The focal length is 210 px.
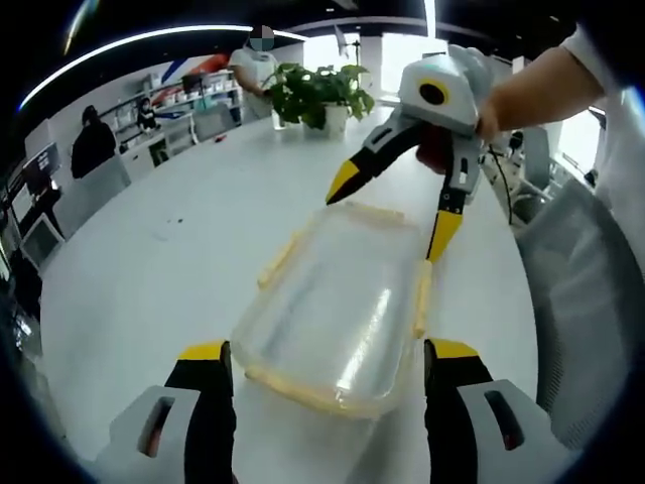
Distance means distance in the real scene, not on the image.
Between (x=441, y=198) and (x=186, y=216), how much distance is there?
0.41 m

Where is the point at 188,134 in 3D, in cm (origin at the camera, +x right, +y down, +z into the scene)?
(-177.4, -137.7, 204.2)

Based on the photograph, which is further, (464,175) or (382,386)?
(464,175)

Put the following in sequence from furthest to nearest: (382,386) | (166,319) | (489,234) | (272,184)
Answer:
1. (272,184)
2. (489,234)
3. (166,319)
4. (382,386)

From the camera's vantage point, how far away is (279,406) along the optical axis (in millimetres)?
135

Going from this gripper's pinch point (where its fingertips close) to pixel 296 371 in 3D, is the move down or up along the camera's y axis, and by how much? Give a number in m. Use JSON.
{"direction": "down", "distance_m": 0.044}

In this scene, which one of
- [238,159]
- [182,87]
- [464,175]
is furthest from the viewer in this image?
[182,87]

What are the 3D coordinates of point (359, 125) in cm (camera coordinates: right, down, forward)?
(13.6, -51.4, 83.3)

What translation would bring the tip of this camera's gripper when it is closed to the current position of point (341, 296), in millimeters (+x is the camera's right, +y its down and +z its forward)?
(14, -1, 69)

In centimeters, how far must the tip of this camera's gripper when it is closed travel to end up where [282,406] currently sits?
9.2

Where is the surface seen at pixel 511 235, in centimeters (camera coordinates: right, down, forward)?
(33.7, -1.4, 28.6)

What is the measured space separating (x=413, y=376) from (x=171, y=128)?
9.911 feet

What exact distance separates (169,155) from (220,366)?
2.93 metres

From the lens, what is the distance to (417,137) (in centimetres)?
18.7

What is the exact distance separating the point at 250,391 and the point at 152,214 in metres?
0.45

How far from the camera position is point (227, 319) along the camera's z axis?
197 millimetres

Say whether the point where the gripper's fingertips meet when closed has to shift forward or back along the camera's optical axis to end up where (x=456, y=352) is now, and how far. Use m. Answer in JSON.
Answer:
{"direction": "back", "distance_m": 0.046}

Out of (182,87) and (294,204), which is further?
(182,87)

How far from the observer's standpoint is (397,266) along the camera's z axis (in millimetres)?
218

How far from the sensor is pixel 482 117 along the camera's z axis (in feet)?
0.46

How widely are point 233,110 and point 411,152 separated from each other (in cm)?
290.3

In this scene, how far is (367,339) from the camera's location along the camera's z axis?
16.2 cm

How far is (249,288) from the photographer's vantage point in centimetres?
22.7

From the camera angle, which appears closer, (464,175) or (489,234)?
(464,175)

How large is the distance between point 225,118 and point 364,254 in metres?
3.07

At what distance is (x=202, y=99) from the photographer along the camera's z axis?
258.0 cm

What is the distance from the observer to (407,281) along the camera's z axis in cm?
20.5
